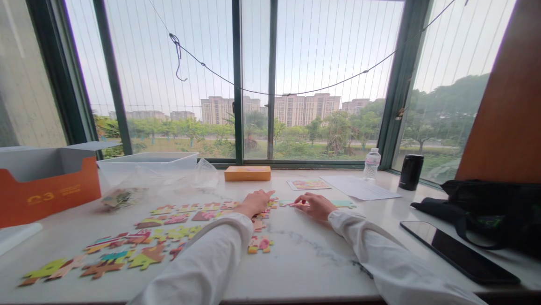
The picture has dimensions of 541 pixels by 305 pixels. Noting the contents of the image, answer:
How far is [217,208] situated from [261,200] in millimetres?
156

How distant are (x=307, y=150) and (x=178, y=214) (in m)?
5.204

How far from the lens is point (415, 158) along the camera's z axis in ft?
2.057

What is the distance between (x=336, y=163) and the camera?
972 mm

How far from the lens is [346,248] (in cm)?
32.1

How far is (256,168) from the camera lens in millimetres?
807

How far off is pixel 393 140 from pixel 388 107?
0.282 metres

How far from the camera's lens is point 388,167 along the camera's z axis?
38.81 inches

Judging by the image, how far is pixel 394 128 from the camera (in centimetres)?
91.7

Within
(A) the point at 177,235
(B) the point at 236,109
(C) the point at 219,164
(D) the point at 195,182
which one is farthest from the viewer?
(C) the point at 219,164

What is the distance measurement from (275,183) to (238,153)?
1.196 ft

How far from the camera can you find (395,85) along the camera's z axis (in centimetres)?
85.8

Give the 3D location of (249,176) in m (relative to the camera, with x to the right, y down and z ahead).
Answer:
(-0.100, 0.153, 0.729)

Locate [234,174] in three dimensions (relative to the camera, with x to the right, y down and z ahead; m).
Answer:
(-0.172, 0.138, 0.727)

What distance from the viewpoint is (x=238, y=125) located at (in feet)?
2.876

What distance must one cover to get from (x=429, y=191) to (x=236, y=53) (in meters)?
1.383

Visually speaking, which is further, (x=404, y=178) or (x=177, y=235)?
(x=404, y=178)

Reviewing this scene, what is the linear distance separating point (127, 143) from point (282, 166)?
1015 millimetres

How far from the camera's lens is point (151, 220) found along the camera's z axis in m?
0.429

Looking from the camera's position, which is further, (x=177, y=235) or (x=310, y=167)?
(x=310, y=167)

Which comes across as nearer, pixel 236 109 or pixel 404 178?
pixel 404 178

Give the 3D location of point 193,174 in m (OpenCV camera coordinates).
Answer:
(-0.343, 0.132, 0.678)

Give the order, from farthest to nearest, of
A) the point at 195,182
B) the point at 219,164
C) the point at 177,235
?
the point at 219,164 > the point at 195,182 > the point at 177,235
